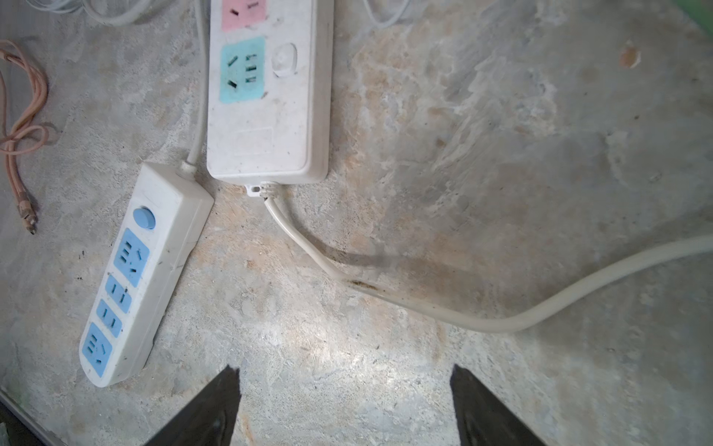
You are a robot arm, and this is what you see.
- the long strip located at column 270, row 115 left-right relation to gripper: left
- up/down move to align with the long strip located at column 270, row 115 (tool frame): up by 8.2 centimeters
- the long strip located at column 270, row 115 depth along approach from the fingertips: 10.4 centimeters
